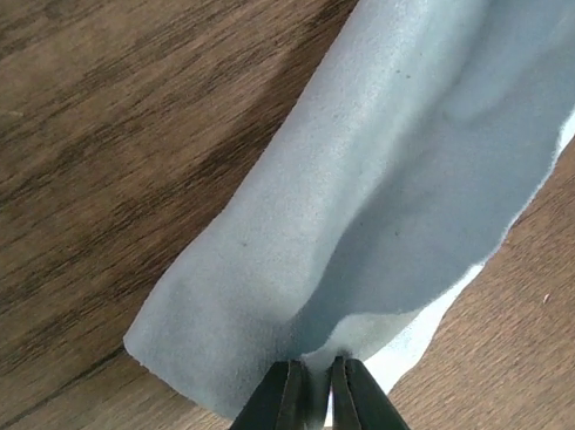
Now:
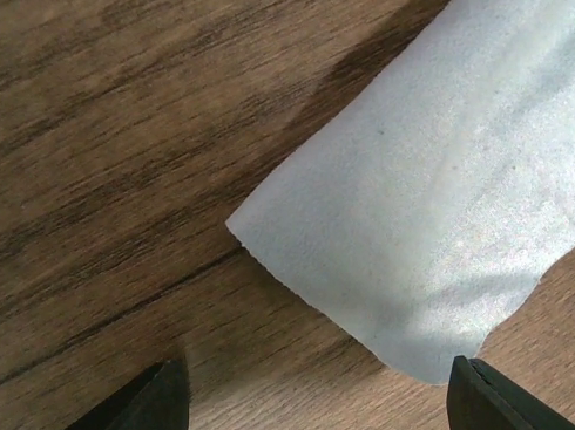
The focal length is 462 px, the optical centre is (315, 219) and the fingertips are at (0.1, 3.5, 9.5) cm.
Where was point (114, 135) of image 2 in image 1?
out of view
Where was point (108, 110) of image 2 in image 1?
out of view
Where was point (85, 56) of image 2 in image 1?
out of view
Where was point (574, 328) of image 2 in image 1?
[490, 377]
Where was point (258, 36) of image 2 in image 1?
[120, 149]
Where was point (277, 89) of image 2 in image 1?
[146, 194]
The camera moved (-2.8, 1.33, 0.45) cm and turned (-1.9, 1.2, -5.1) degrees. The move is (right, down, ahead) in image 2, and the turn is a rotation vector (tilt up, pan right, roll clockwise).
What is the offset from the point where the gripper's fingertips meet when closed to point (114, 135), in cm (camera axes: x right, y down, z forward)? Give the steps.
In image 1: out of view, so can't triangulate
Depth by eye ~ 8.1 cm
Right of the camera = (x - centre x) * depth / focal length = (114 - 315) * 8.1 / 462 = -3.5 cm
Down from the camera = (y - centre y) * depth / focal length = (135 - 219) * 8.1 / 462 = -1.5 cm
From the fingertips = (right, down, depth) - fingertips = (-3.5, -1.5, 8.1) - (0.1, 3.5, 9.5) = (-3.6, -5.0, -1.4) cm
Between the fingers? no
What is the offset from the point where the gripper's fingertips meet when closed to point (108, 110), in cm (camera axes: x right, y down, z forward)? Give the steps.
In image 1: out of view, so can't triangulate
Depth by eye ~ 8.0 cm
Right of the camera = (x - centre x) * depth / focal length = (108 - 315) * 8.0 / 462 = -3.6 cm
Down from the camera = (y - centre y) * depth / focal length = (110 - 219) * 8.0 / 462 = -1.9 cm
From the fingertips = (right, down, depth) - fingertips = (-3.6, -1.9, 8.0) - (0.1, 3.5, 9.5) = (-3.7, -5.4, -1.5) cm
Between the fingers? no
